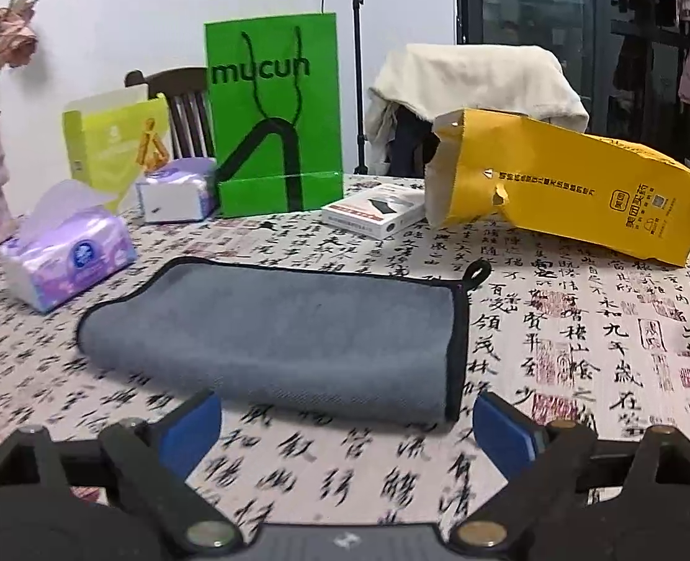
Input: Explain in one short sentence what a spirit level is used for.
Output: A spirit level is used to check whether a surface is perfectly horizontal or vertical.
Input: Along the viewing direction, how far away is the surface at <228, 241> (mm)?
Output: Roughly 556 mm.
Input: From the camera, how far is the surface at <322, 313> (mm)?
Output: 373 mm, roughly.
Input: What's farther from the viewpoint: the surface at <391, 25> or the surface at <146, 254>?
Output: the surface at <391, 25>
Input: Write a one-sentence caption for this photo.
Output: A folded gray cloth with black edging lies on a calligraphy-print tablecloth in front of a robot gripper.
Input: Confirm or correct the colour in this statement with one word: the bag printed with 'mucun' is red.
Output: Green
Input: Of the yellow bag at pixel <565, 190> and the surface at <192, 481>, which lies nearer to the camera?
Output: That's the surface at <192, 481>.
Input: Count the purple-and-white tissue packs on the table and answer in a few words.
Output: Two tissue packs
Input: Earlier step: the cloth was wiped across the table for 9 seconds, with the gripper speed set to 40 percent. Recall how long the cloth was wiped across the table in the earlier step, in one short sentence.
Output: The cloth was wiped across the table for 9 seconds.
